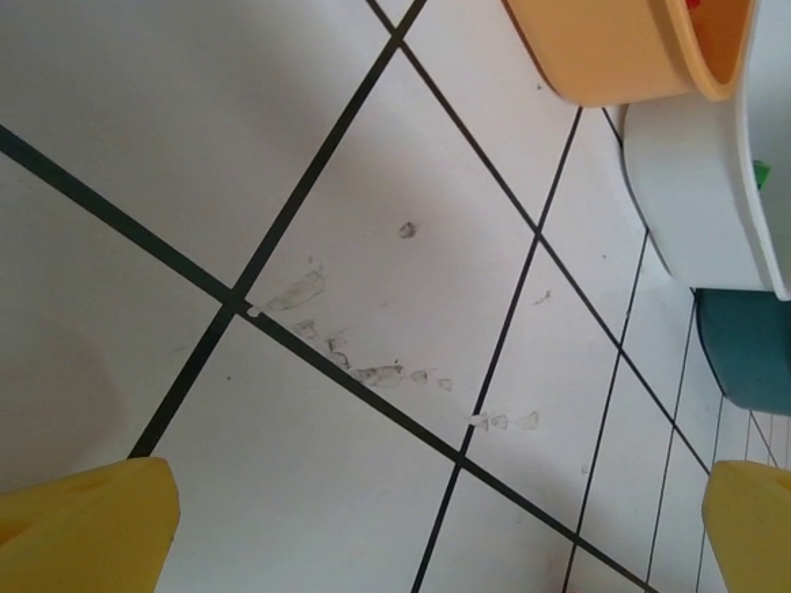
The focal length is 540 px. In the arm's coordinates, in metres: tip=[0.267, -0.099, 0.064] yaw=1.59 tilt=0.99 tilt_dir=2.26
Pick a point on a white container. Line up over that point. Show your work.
White container: pixel (726, 233)
Where the gripper would land: (261, 443)
Offset right in the image ≈ 0.242 m
Offset up in the image ≈ 0.080 m
Image right, in the arm's axes = (cos(yaw), sin(yaw)) = (cos(1.59), sin(1.59)) = (-0.019, 1.000)
Image up, in the arm's axes = (-sin(yaw), cos(yaw)) = (-1.000, -0.019)
Move = offset right × image right + offset up × image up = 0.242 × (-0.019, 1.000) + 0.080 × (-1.000, -0.019) = (-0.085, 0.240) m
Target = tip + move = (0.267, -0.099) + (-0.085, 0.240) = (0.182, 0.141) m
Length of the move = √((-0.085)² + 0.240²) = 0.255 m
Lined up before moving (within 0.02 m)? 0.255 ≥ 0.02, so no
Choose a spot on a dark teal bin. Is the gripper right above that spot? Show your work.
Dark teal bin: pixel (765, 344)
Where the gripper would land: (261, 443)
Offset right in the image ≈ 0.345 m
Offset up in the image ≈ 0.019 m
Image right, in the arm's axes = (cos(yaw), sin(yaw)) = (cos(1.59), sin(1.59)) = (-0.019, 1.000)
Image up, in the arm's axes = (-sin(yaw), cos(yaw)) = (-1.000, -0.019)
Move = offset right × image right + offset up × image up = 0.345 × (-0.019, 1.000) + 0.019 × (-1.000, -0.019) = (-0.026, 0.345) m
Target = tip + move = (0.267, -0.099) + (-0.026, 0.345) = (0.241, 0.246) m
Length of the move = √((-0.026)² + 0.345²) = 0.346 m
Lined up (within 0.02 m)? 0.346 ≥ 0.02, so no
